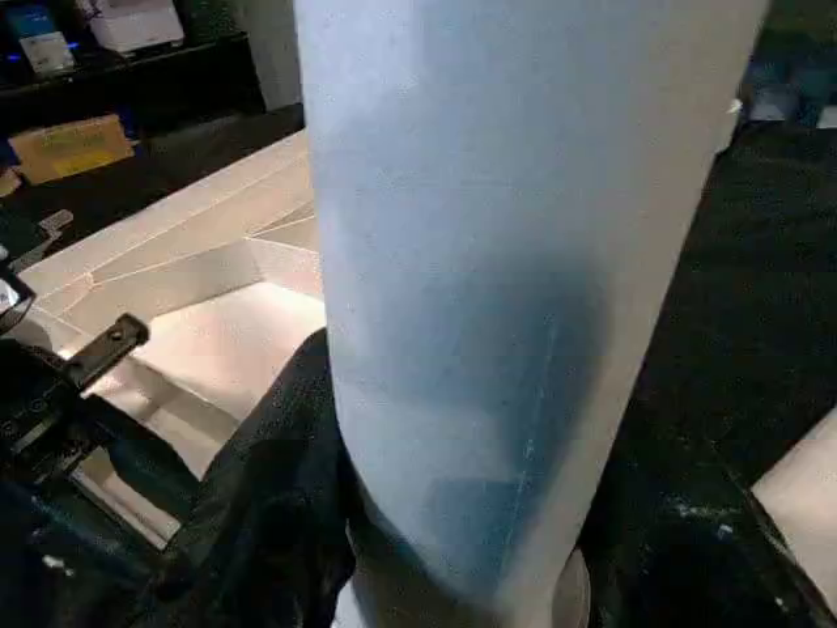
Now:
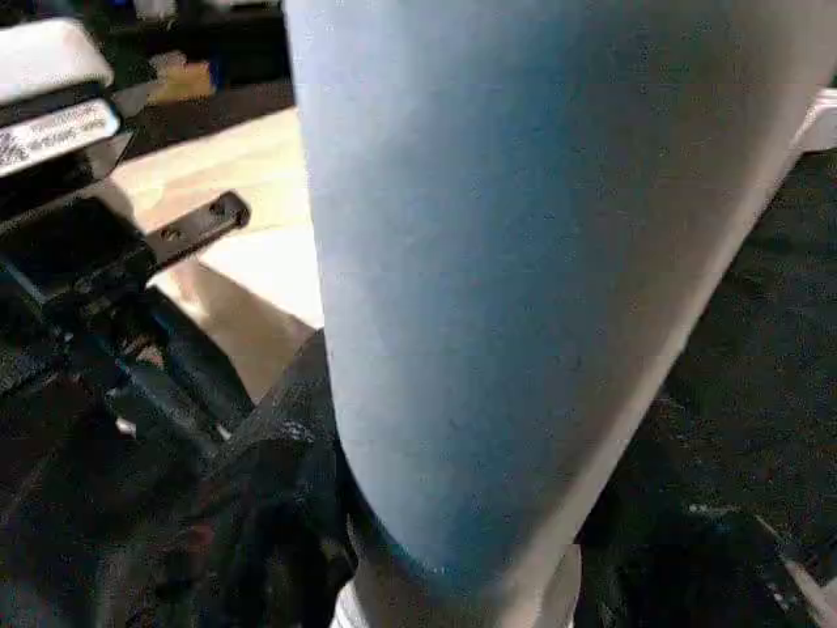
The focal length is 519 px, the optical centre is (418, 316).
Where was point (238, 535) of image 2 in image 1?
on the gripper
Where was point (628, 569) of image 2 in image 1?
on the gripper
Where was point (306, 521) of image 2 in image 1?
on the gripper
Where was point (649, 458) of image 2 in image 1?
on the gripper
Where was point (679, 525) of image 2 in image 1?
on the gripper
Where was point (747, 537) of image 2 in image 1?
on the gripper
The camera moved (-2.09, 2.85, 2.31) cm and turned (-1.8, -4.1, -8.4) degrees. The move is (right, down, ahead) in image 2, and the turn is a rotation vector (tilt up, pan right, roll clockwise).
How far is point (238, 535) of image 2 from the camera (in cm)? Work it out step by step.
Same point in image 1: it moves with the camera, so can't triangulate
Depth ≈ 5.7 cm
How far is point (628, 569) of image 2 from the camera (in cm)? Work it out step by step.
Same point in image 1: it moves with the camera, so can't triangulate
Depth ≈ 6.8 cm
